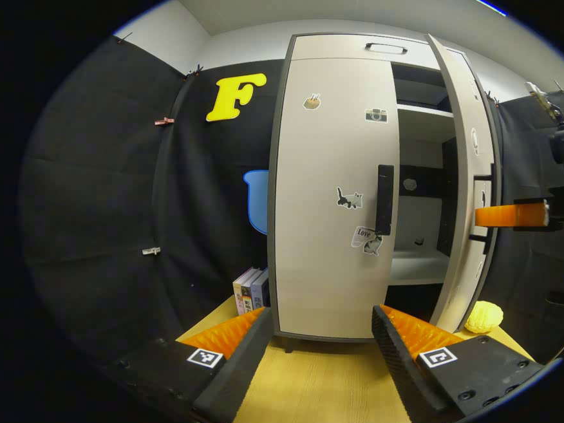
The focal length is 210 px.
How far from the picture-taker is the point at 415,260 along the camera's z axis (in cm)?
51.3

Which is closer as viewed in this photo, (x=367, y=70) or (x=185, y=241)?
(x=367, y=70)

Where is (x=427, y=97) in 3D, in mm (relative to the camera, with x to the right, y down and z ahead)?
(476, -463, 476)

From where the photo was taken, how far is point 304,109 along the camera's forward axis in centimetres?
40.2

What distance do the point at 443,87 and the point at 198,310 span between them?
62.76 inches

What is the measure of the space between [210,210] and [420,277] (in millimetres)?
886

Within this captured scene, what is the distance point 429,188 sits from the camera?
581 millimetres

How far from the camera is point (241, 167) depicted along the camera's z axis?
2.950 feet

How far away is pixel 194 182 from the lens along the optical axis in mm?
936

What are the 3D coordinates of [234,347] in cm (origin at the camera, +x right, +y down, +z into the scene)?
(-3.2, 8.5, 9.0)

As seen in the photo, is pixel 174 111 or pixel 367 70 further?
pixel 174 111

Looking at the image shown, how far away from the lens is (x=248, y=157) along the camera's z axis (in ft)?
2.915

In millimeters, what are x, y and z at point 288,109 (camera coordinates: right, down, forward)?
(5, -261, 413)

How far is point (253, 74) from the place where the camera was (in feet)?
2.794

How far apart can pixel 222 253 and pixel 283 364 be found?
63.5 cm

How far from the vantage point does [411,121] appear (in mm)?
432

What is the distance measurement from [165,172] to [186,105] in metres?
0.434

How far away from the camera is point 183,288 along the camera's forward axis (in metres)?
0.989

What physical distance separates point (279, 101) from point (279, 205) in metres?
0.276

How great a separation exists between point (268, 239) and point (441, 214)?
607 mm

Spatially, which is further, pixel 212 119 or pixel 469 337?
pixel 212 119
